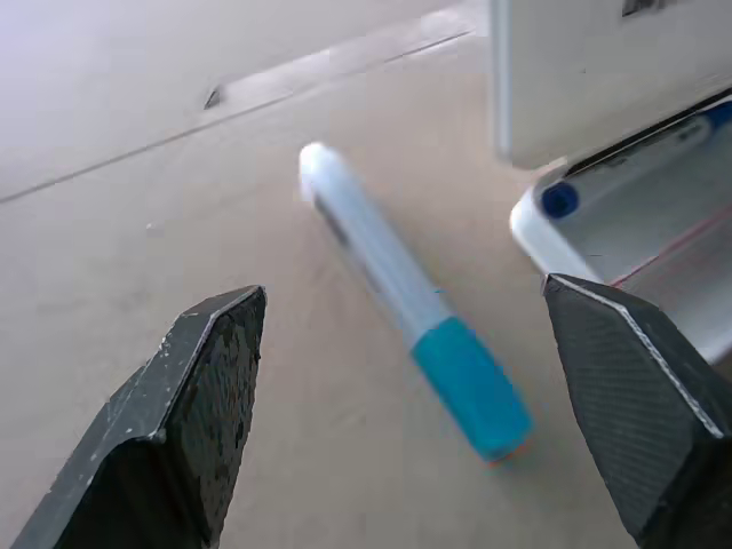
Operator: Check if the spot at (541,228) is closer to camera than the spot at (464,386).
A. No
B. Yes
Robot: A.
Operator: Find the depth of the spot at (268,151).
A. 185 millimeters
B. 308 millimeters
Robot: A.
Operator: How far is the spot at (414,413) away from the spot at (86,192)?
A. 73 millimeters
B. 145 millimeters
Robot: B.
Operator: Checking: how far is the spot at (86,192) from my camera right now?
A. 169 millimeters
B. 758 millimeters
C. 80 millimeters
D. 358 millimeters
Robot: A.
